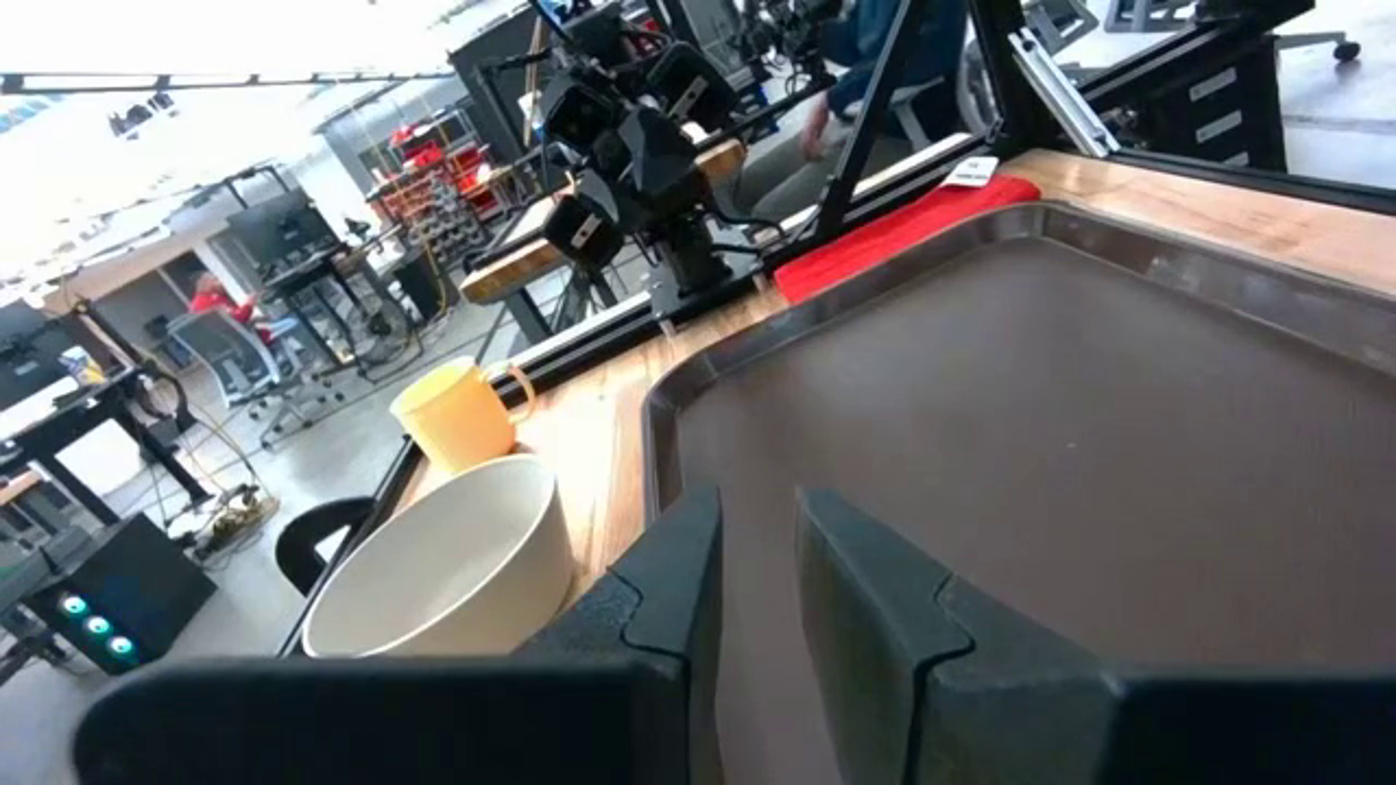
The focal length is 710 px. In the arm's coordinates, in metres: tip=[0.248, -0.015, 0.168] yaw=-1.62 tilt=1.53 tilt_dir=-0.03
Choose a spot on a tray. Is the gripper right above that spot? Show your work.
Tray: at (1093, 393)
Where the gripper would land: below the picture
Error right in the picture ≈ 0.137 m
Error up in the picture ≈ 0.244 m
Picture right, in the arm's axes = (cos(yaw), sin(yaw)) = (cos(-1.62), sin(-1.62)) = (-0.049, -0.999)
Picture up, in the arm's axes = (-sin(yaw), cos(yaw)) = (0.999, -0.049)
Move = error right × picture right + error up × picture up = 0.137 × (-0.049, -0.999) + 0.244 × (0.999, -0.049) = (0.237, -0.149) m
Target = tip + move = (0.248, -0.015) + (0.237, -0.149) = (0.485, -0.164) m
Length of the move = √(0.237² + (-0.149)²) = 0.280 m
Lined up (within 0.02 m)? 0.280 ≥ 0.02, so no
